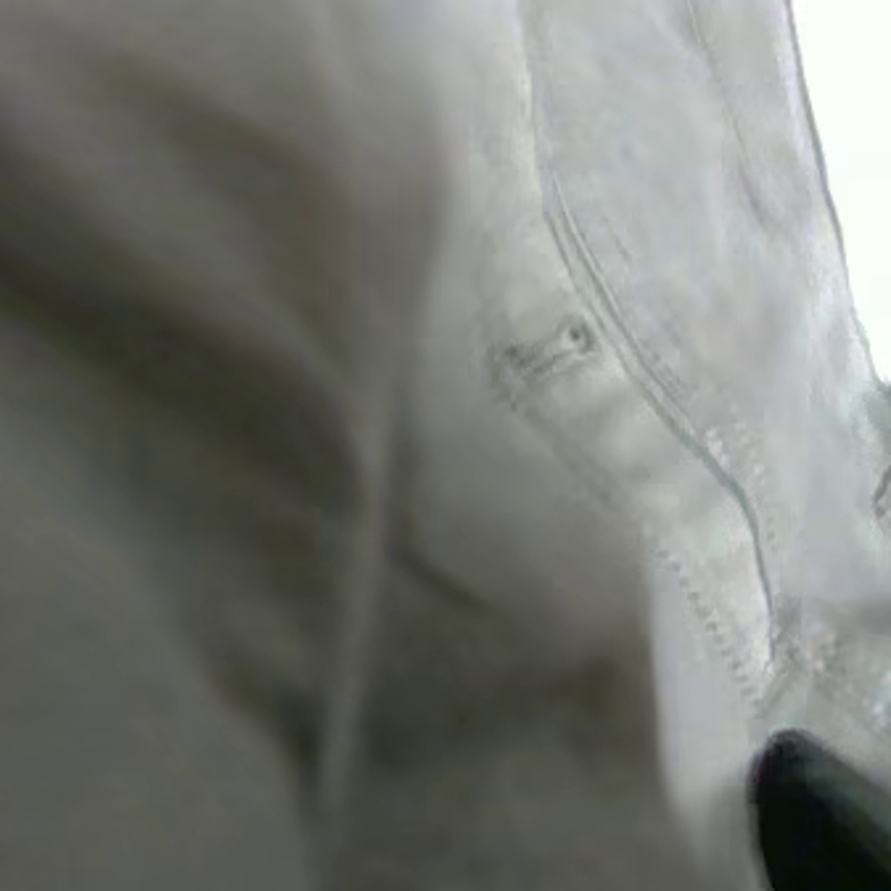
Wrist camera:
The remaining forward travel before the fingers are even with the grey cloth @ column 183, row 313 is 41mm.
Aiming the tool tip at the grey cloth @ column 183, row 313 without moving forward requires 38mm left and 42mm up.
